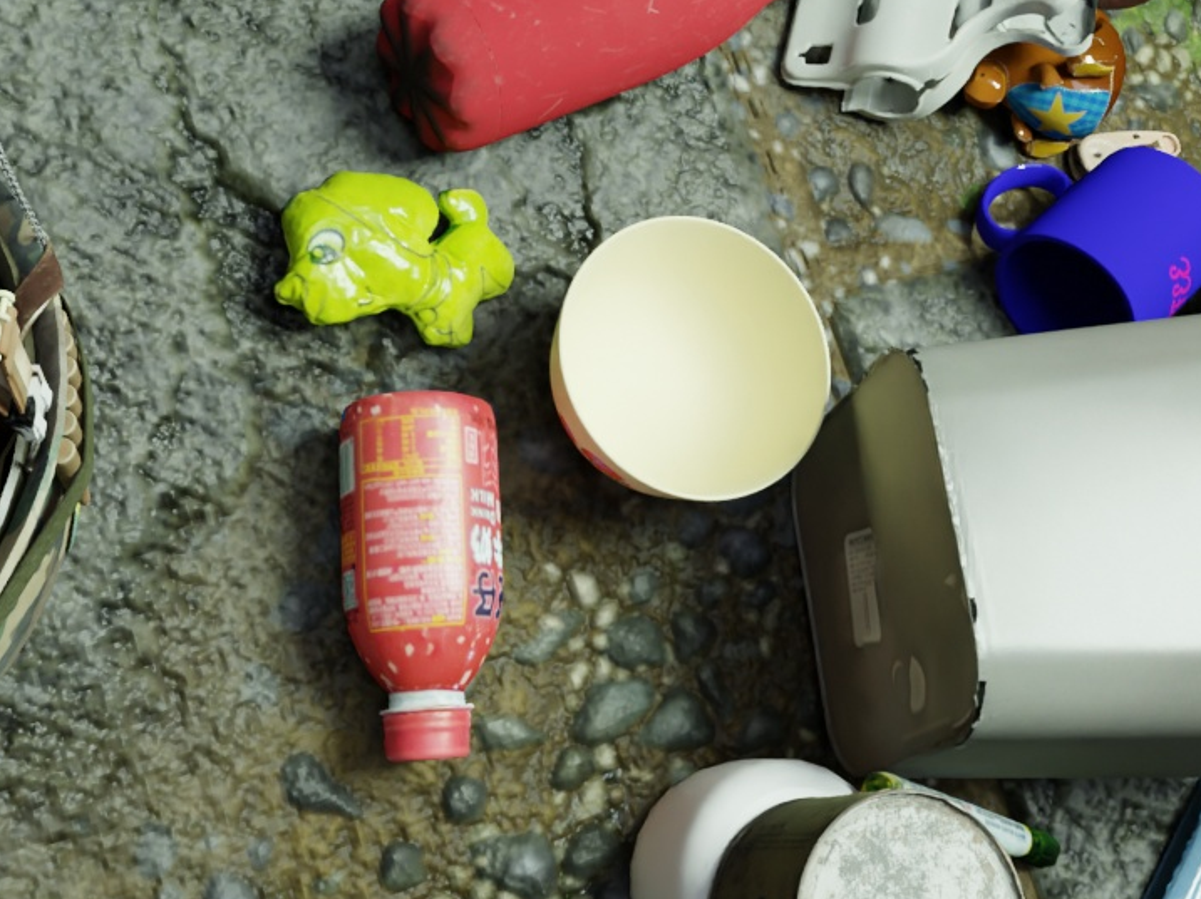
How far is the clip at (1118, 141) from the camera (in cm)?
80.7
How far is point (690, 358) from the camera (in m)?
0.609
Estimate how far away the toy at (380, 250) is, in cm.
63.6
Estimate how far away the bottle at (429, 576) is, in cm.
59.3
